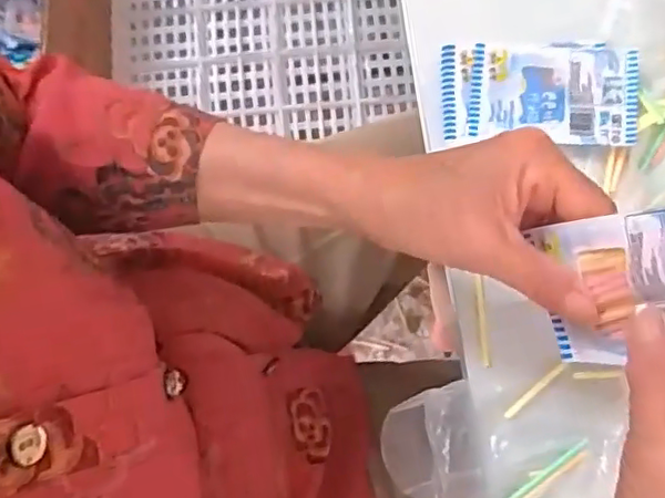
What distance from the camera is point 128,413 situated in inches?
11.45

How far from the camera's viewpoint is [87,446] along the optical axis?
272 millimetres

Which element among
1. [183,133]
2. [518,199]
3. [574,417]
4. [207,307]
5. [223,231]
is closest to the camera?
[518,199]

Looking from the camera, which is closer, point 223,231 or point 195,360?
point 195,360

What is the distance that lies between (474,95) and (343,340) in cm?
27.3

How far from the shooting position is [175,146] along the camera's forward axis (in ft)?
1.075

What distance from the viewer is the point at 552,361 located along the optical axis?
0.390 m

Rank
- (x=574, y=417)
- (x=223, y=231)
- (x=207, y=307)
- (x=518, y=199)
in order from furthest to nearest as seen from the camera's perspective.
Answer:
1. (x=223, y=231)
2. (x=207, y=307)
3. (x=574, y=417)
4. (x=518, y=199)

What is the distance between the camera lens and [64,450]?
0.265 m

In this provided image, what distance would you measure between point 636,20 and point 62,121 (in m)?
0.346

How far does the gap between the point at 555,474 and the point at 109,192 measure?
0.966 ft

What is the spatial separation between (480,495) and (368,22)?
1.977ft

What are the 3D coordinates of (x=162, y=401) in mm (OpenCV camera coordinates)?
(-77, 70, 317)

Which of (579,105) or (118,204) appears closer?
(118,204)

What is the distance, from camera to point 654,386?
0.231 m

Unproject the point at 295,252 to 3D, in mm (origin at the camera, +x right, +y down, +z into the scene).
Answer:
(-28, 2, 543)

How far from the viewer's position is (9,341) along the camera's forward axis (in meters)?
0.262

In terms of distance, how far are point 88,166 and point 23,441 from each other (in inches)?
5.38

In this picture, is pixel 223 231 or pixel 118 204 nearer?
pixel 118 204

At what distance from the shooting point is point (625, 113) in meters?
0.398

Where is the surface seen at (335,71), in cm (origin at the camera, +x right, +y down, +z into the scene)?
(0.5, -22.0, 80.5)

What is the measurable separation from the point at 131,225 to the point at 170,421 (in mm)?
109

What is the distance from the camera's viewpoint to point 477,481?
1.256ft
